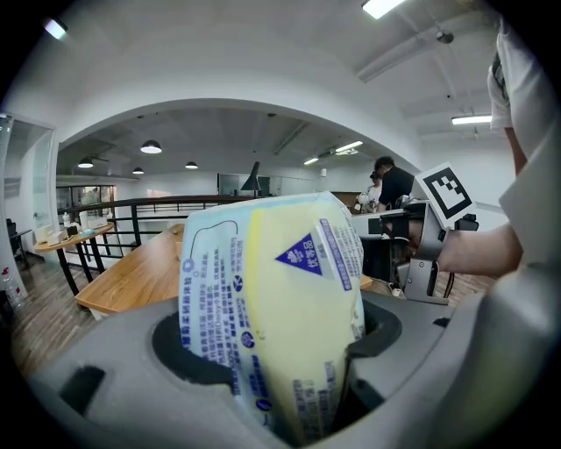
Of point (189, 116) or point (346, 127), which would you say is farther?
point (189, 116)

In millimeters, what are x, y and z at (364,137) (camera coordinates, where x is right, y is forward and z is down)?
(1397, 1749, -1460)

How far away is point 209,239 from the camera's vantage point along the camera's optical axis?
0.073 meters

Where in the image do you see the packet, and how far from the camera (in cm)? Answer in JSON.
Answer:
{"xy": [272, 307], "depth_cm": 5.7}

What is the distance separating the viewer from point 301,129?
3.575 metres

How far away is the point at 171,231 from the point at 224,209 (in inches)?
40.30

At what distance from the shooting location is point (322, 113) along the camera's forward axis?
1.426m

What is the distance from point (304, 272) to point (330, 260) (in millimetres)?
16

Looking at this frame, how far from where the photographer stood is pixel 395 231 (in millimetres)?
129

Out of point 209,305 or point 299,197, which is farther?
point 299,197

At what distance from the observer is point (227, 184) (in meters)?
5.900

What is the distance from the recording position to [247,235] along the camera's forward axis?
72 millimetres

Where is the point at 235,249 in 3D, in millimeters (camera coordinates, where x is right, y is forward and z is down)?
(-24, 69, 14)

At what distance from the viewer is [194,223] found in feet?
0.253

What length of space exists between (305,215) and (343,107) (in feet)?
8.079

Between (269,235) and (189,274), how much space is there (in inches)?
1.99

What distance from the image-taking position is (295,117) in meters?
1.473

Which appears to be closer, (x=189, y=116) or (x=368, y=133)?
(x=368, y=133)

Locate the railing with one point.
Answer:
[131,203]
